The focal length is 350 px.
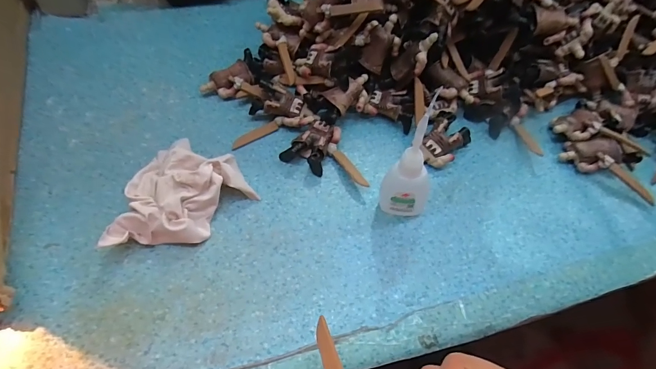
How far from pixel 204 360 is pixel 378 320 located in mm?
113

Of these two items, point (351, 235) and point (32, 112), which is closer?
point (351, 235)

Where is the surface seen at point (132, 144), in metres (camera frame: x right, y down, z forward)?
(-0.164, -0.033, 0.295)

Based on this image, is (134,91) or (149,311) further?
(134,91)

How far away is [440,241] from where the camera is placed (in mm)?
269

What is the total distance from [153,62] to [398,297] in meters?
0.316

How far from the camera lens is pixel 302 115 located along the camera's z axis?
1.017 ft

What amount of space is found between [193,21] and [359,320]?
0.354m

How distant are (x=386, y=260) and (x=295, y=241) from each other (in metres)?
0.068

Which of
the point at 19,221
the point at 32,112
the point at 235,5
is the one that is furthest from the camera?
the point at 235,5

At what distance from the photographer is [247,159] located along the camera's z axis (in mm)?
297

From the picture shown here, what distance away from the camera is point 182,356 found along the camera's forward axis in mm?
215

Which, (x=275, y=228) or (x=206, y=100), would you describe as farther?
(x=206, y=100)

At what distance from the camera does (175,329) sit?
0.731 feet

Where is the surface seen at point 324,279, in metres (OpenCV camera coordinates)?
(-0.002, 0.067, 0.247)

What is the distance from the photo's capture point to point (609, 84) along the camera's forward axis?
1.120ft

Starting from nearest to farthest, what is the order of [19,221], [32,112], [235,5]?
[19,221] < [32,112] < [235,5]

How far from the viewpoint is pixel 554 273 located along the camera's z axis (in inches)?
10.31

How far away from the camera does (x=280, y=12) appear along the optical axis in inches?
12.67

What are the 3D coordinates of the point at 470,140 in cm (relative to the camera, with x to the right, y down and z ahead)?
(12.7, -3.9, 31.5)

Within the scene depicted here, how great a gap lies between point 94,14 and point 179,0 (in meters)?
0.089

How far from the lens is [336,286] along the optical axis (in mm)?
245

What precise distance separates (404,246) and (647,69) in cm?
29.9
